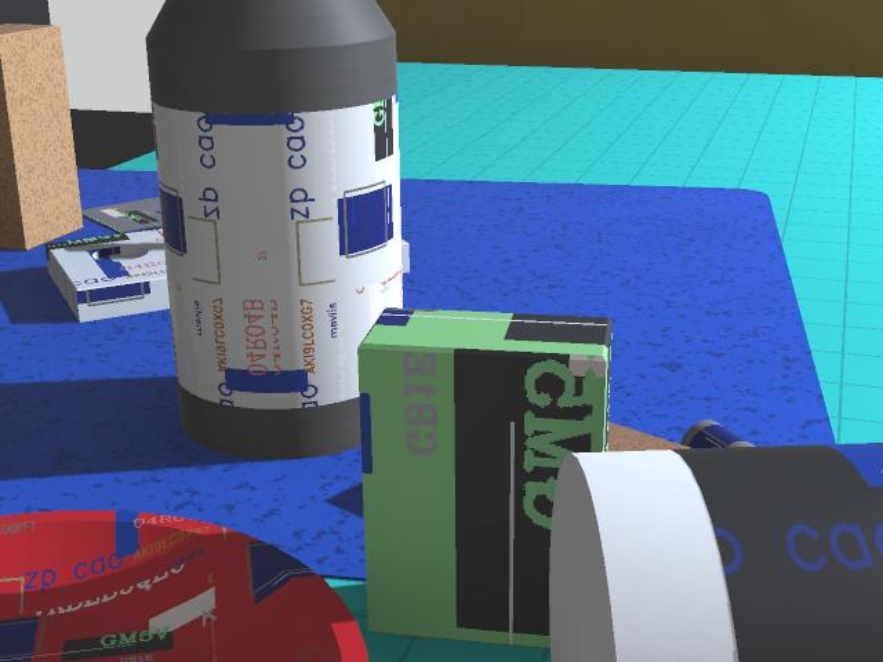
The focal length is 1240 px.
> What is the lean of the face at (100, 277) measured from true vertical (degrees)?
90
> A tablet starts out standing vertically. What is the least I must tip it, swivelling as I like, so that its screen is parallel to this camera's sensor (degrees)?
20
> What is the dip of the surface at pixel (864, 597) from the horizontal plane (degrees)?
39
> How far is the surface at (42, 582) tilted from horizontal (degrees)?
33
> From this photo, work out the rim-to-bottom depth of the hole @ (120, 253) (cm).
0.3
